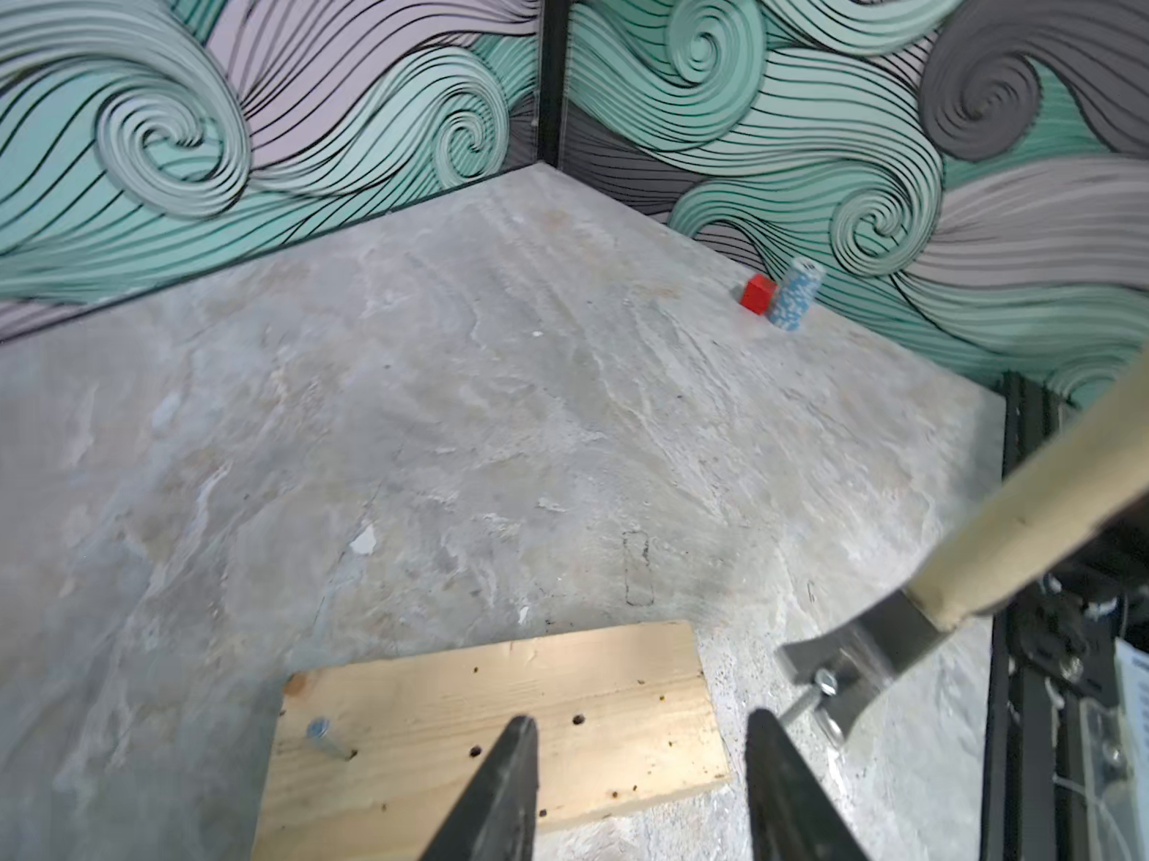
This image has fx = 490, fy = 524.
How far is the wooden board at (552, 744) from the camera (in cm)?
21.8
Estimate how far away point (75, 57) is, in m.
0.359
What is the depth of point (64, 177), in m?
0.380
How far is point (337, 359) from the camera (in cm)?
41.4
